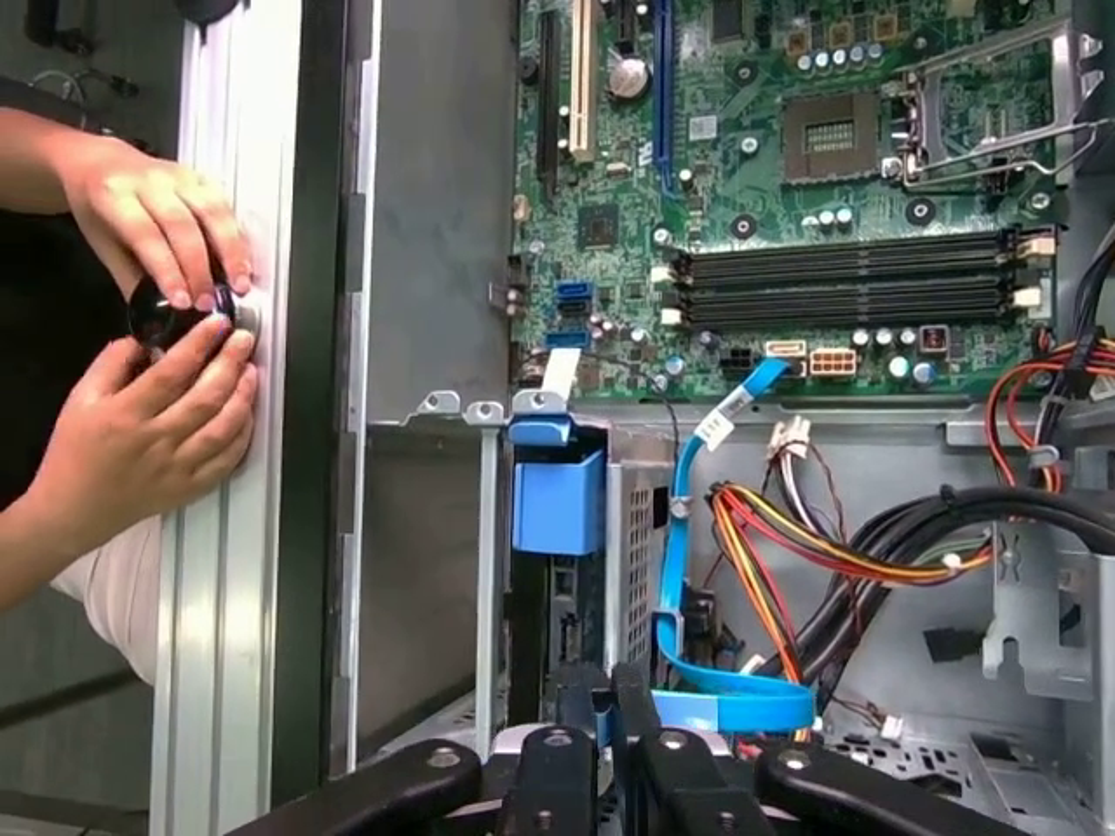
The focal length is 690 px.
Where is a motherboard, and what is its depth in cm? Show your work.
Location: (814, 183)
Endpoints: (514, 201), (1061, 201)
Span in the image = 1061 - 514 = 547 px
True span ≈ 24.4 cm
Depth = focal length × true span / span in the image = 690 × 24.4 / 547 = 30.8 cm
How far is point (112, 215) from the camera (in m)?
0.400
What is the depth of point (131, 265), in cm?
43.6
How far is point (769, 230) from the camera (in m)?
0.320
